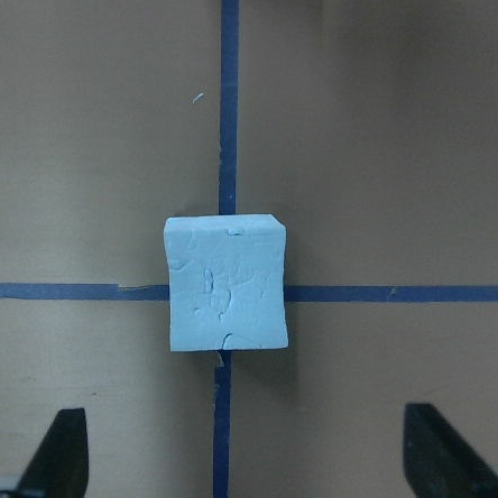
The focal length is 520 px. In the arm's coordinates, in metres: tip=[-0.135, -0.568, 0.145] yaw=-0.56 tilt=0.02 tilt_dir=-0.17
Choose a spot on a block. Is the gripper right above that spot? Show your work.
Block: pixel (224, 259)
Going straight down, the gripper lands at: (225, 332)
Gap right in the image ≈ -0.001 m
Gap up in the image ≈ 0.035 m
Image right, in the arm's axes = (cos(yaw), sin(yaw)) = (cos(-0.56), sin(-0.56)) = (0.847, -0.531)
Image up, in the arm's axes = (-sin(yaw), cos(yaw)) = (0.531, 0.847)
Move = gap right × image right + gap up × image up = -0.001 × (0.847, -0.531) + 0.035 × (0.531, 0.847) = (0.018, 0.030) m
Goal = tip + move = (-0.135, -0.568) + (0.018, 0.030) = (-0.117, -0.538) m
Length of the move = √(0.018² + 0.030²) = 0.035 m
Lined up (within 0.02 m)? 0.035 ≥ 0.02, so no
